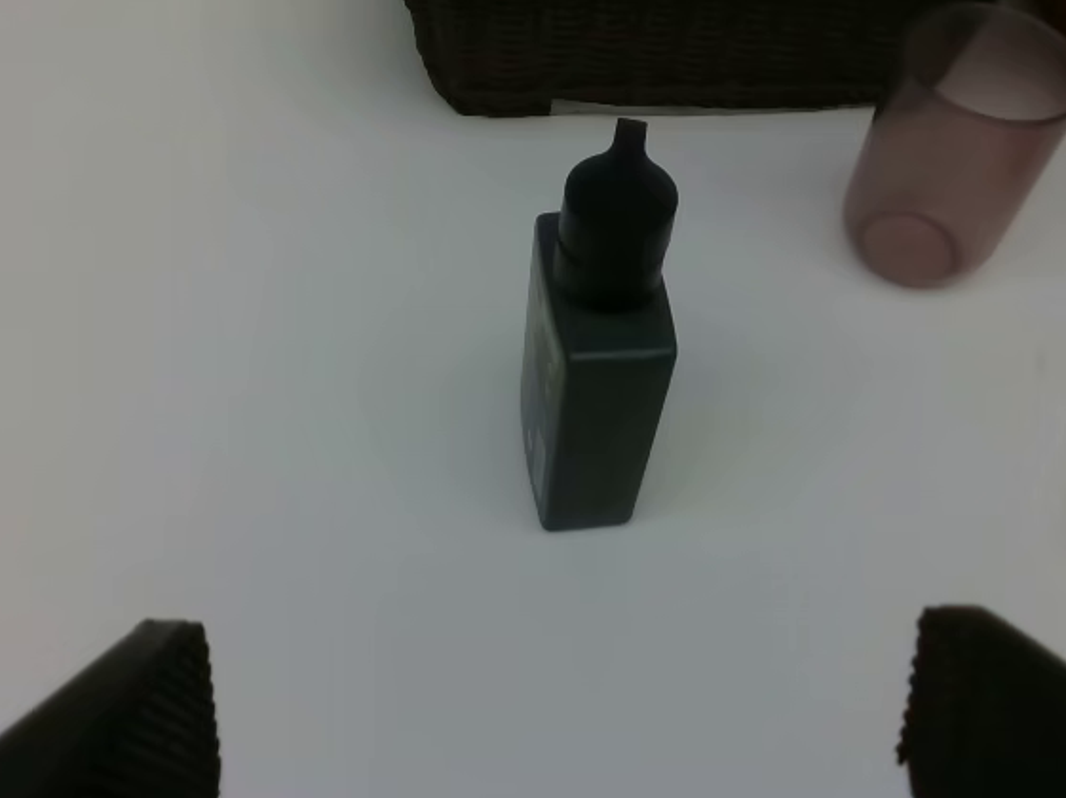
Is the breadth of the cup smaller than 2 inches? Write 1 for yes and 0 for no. 0
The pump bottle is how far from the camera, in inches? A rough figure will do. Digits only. 13
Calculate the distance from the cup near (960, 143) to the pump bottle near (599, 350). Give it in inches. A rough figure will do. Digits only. 7
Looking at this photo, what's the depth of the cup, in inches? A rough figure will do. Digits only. 17
